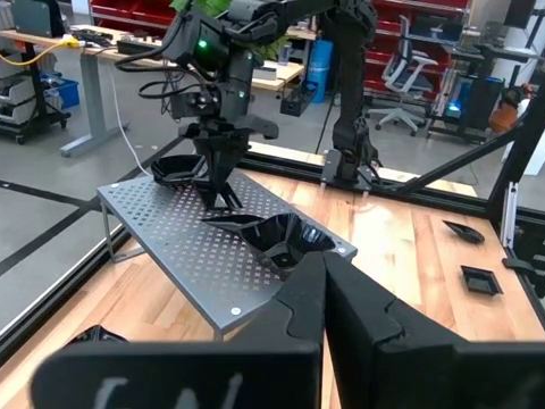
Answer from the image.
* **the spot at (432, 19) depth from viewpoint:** 3.81 metres
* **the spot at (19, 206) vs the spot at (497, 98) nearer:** The spot at (19, 206)
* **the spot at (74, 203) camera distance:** 2.33 metres
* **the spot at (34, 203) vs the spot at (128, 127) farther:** The spot at (128, 127)
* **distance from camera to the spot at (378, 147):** 3.47 metres
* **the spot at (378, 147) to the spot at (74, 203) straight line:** 2.57 metres
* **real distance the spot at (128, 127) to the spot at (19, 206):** 1.33 metres
